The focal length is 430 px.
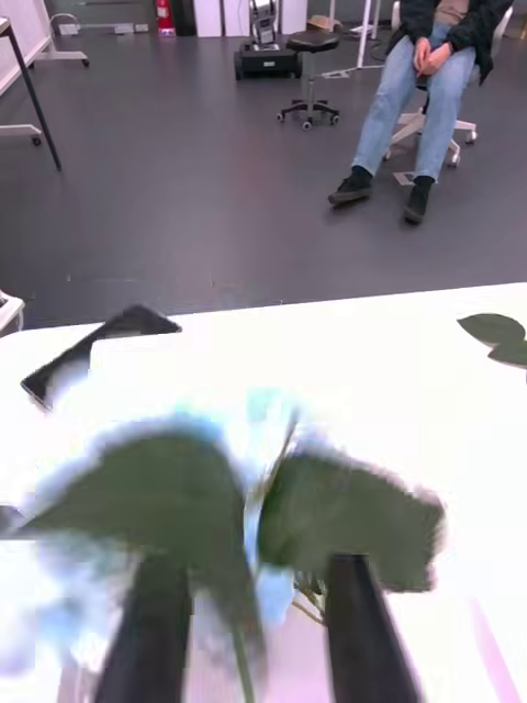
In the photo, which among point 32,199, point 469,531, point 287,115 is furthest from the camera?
point 287,115

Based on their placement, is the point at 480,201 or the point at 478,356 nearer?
the point at 478,356

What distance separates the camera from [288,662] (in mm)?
295

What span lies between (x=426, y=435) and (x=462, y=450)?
0.04 meters

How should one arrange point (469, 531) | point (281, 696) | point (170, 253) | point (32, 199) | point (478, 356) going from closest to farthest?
1. point (281, 696)
2. point (469, 531)
3. point (478, 356)
4. point (170, 253)
5. point (32, 199)

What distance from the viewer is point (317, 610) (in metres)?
0.32

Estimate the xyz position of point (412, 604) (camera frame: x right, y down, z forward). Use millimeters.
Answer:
(112, 189, 317)

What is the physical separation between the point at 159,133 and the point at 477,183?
1922 millimetres

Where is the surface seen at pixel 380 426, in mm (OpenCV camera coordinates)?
(119, 75, 430)

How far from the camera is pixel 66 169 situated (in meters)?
2.38

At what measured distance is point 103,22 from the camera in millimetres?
4489

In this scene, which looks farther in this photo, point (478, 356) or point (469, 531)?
point (478, 356)

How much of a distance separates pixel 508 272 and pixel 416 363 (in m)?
1.53

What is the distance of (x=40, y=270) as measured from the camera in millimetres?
1752

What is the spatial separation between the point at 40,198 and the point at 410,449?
7.644 feet

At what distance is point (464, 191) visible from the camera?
2.21 metres

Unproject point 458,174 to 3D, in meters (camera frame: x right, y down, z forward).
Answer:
(1.083, -0.978, 2.346)

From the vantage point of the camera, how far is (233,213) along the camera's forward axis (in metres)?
2.06

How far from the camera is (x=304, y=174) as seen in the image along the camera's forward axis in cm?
234.9

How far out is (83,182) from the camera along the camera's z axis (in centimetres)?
227.7

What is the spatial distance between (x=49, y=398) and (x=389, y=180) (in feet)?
7.47

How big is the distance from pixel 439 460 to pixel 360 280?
1.39 metres

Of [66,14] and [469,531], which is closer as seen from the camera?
[469,531]
